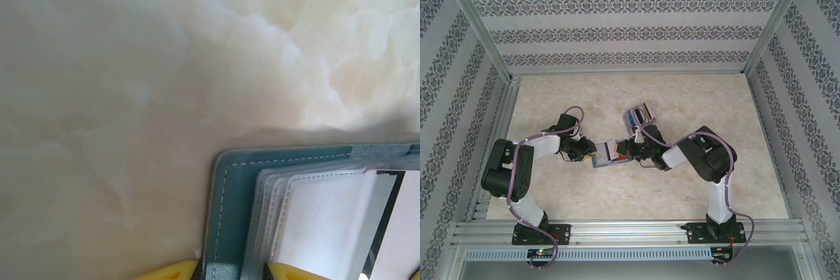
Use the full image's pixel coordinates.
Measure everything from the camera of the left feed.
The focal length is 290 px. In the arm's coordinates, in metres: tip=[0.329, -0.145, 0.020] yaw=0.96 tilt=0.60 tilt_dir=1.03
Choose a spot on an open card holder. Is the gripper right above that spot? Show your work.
Open card holder: at (223, 211)
Where the gripper would land: (233, 275)
Error right in the picture: about -0.002 m
Error up in the picture: about 0.023 m
Picture right, in the arm's axes = (cos(yaw), sin(yaw)) = (cos(0.96), sin(0.96)) = (0.574, 0.819)
Picture up, in the arm's axes = (-sin(yaw), cos(yaw)) = (-0.819, 0.574)
Move = error right * picture right + error up * picture up = -0.002 * (0.574, 0.819) + 0.023 * (-0.819, 0.574) = (-0.020, 0.012) m
Target = tip + move = (0.329, -0.145) + (-0.020, 0.012) = (0.309, -0.133) m
Distance to move = sqrt((-0.020)^2 + 0.012^2) = 0.023 m
Lined up (within 0.02 m)? 0.023 >= 0.02, so no
